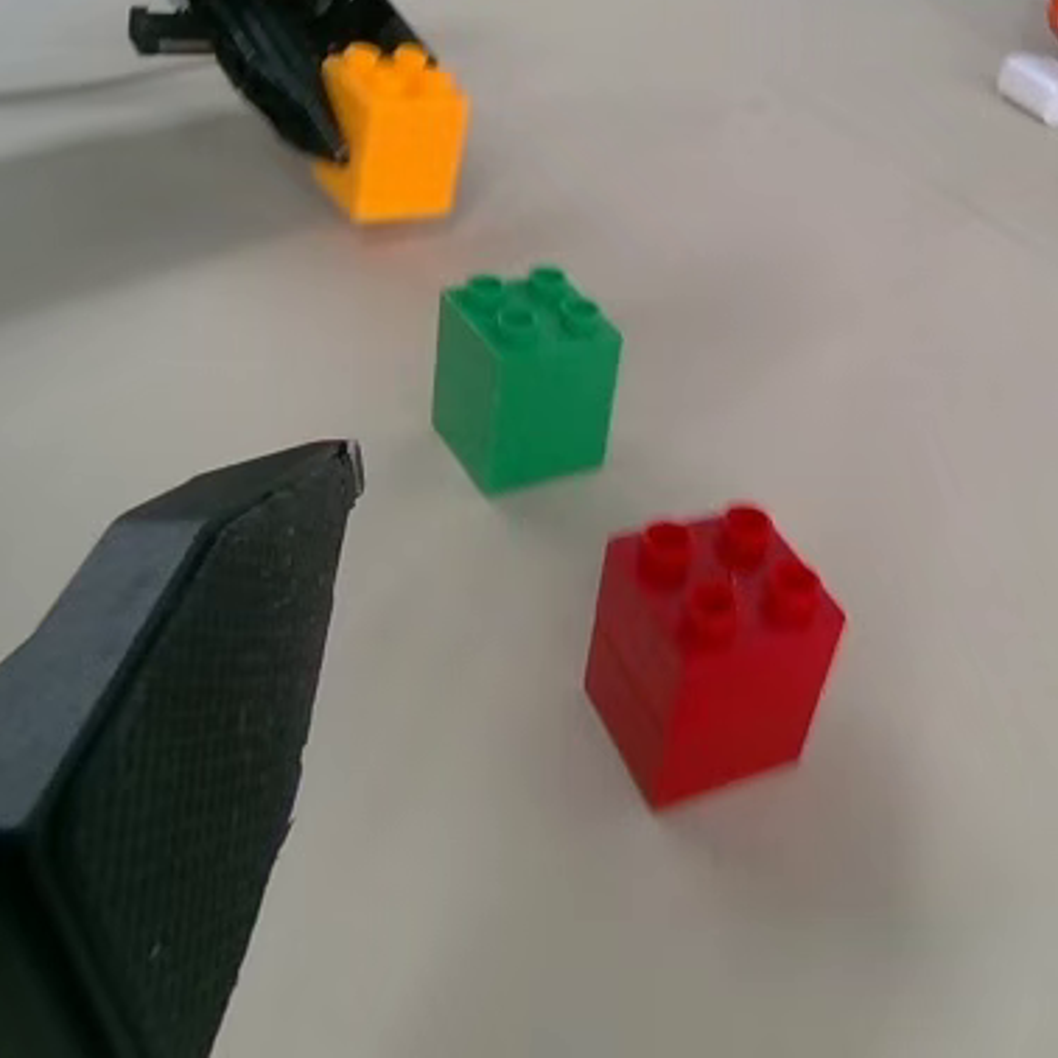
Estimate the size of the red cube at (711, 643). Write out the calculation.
Real size: about 4.9 cm
Opposite edges: (669, 522), (756, 773)
Size in the image = sqrt((756 - 669)^2 + (773 - 522)^2) = 266 px
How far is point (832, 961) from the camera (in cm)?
17.5
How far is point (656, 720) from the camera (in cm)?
19.0
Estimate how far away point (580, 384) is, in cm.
25.9
